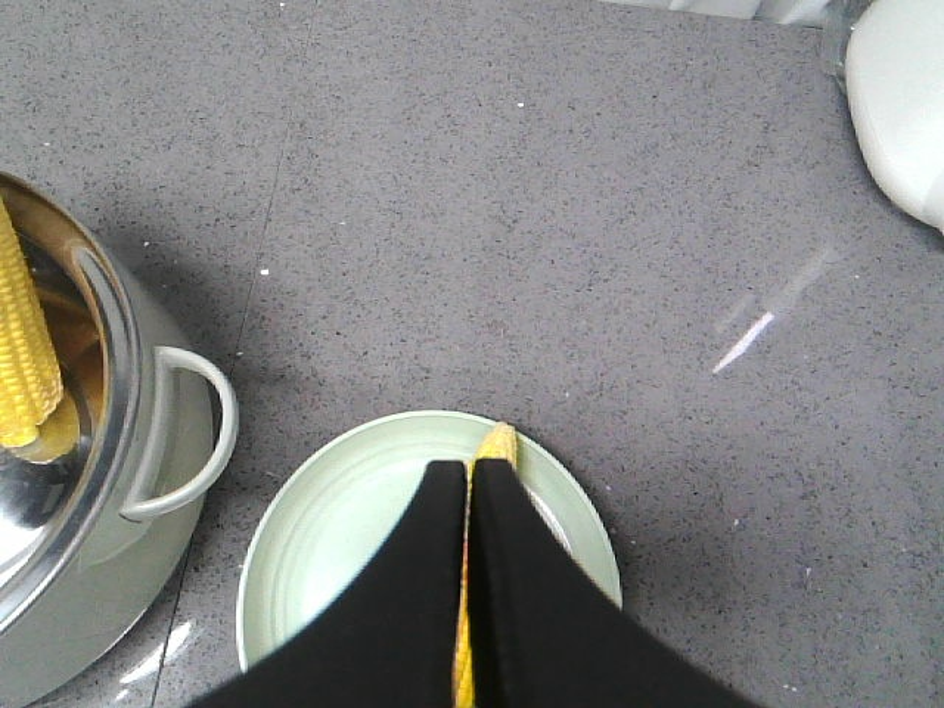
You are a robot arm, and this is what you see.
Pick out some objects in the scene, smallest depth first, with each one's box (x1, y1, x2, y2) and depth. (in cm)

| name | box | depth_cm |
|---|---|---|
| silver metal pot | [0, 173, 237, 708] | 28.1 |
| light green plate | [236, 412, 621, 670] | 40.6 |
| white rounded object | [845, 0, 944, 230] | 48.9 |

